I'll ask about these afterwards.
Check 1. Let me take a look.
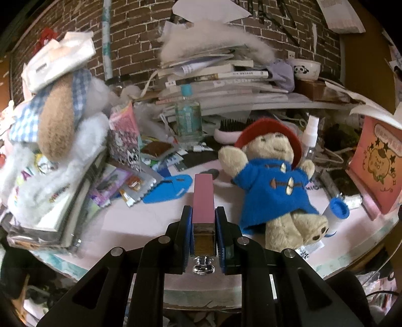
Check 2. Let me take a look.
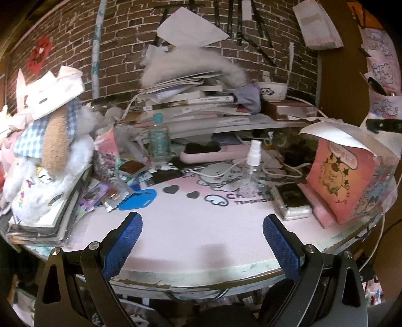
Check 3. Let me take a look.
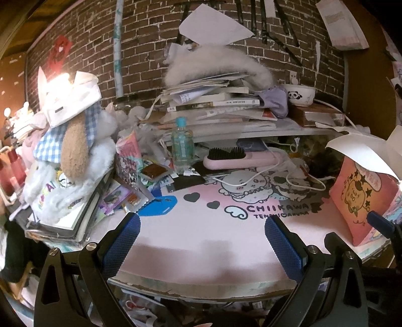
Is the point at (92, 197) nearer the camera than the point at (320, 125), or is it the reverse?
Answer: point at (92, 197)
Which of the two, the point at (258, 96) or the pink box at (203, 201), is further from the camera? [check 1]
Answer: point at (258, 96)
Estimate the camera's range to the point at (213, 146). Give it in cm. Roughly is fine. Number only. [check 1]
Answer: 28
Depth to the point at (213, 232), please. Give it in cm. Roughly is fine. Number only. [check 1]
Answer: 9
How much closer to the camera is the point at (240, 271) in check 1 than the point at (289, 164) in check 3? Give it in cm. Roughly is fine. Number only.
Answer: 27
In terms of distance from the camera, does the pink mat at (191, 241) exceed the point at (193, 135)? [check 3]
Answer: no
